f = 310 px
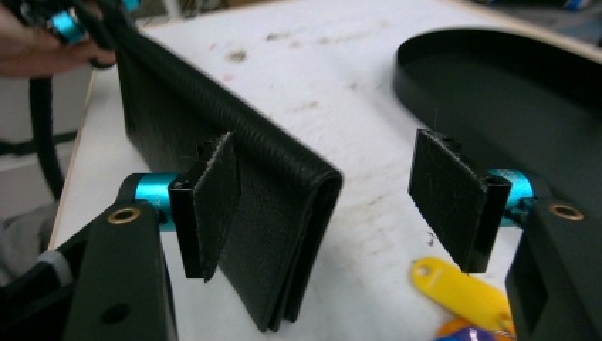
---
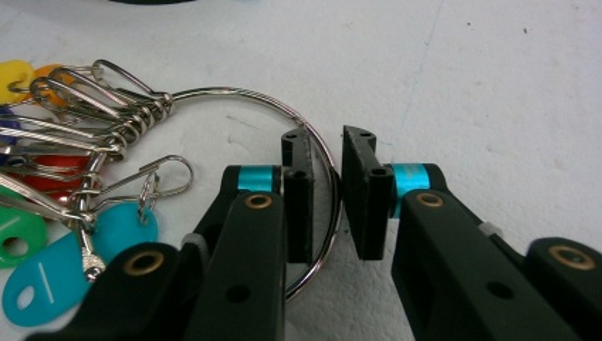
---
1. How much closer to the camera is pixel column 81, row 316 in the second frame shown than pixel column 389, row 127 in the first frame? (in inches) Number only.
8.5
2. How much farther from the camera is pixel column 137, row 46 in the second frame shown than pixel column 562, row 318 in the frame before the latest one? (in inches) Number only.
3.4
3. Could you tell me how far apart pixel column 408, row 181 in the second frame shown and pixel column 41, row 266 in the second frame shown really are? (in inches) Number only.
4.3
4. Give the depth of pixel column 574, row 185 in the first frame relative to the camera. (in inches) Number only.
7.8
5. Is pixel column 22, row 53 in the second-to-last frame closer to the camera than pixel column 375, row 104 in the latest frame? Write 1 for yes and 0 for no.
0
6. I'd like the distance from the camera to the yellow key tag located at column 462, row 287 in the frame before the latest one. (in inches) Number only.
5.9
